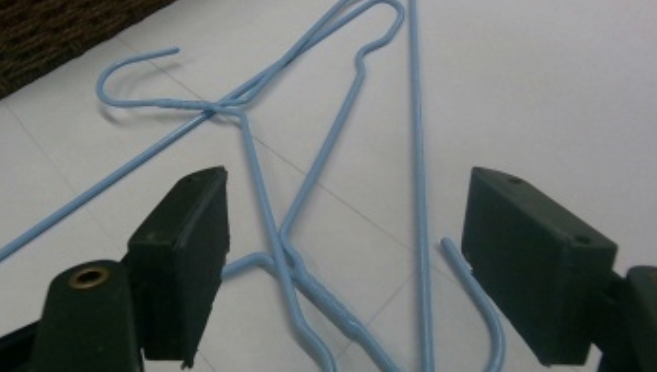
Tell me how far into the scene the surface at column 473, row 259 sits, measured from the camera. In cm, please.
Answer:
9.8 centimetres.
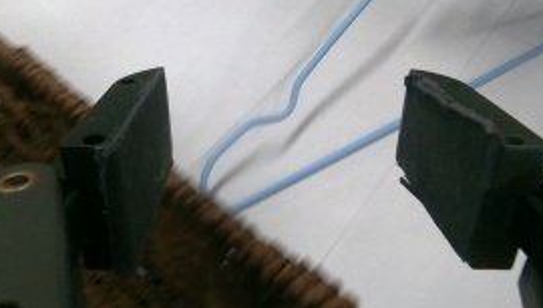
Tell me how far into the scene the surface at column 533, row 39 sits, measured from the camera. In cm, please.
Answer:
32.7 centimetres.
